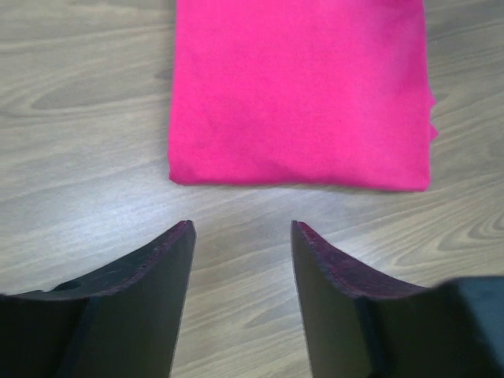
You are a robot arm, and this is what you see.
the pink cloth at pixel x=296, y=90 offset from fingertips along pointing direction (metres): 0.151
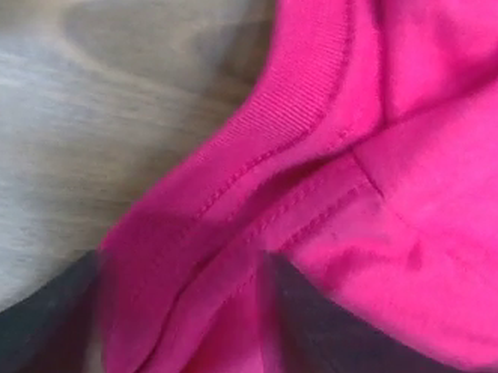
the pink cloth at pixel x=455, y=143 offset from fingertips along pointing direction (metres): 0.023
